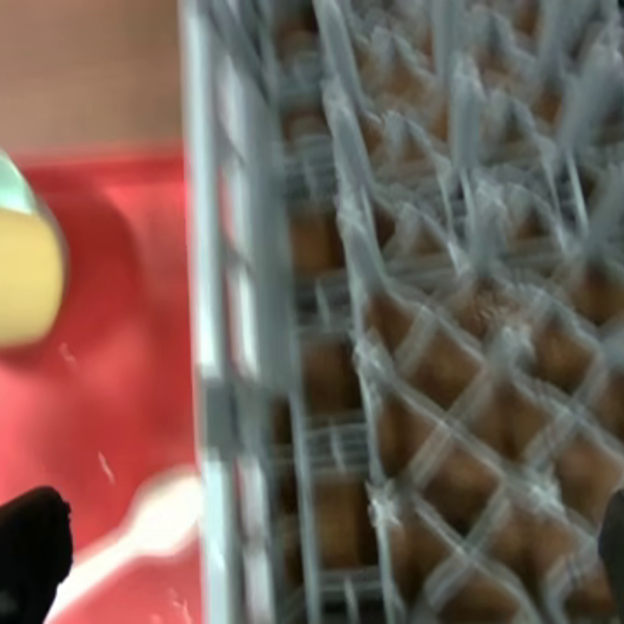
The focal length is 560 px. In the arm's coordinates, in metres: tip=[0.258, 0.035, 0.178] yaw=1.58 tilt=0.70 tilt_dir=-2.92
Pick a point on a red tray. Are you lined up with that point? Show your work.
Red tray: pixel (65, 413)
Spot straight below the gripper: (404, 477)
Offset right in the picture ≈ -0.194 m
Offset up in the picture ≈ 0.032 m
Picture right, in the arm's axes = (cos(yaw), sin(yaw)) = (cos(1.58), sin(1.58)) = (-0.009, 1.000)
Picture up, in the arm's axes = (-sin(yaw), cos(yaw)) = (-1.000, -0.009)
Move = offset right · picture right + offset up · picture up = -0.194 · (-0.009, 1.000) + 0.032 · (-1.000, -0.009) = (-0.030, -0.194) m
New position = tip + move = (0.258, 0.035) + (-0.030, -0.194) = (0.228, -0.159) m
Distance to move = √((-0.030)² + (-0.194)²) = 0.196 m
Lined up (within 0.02 m)? 0.196 ≥ 0.02, so no
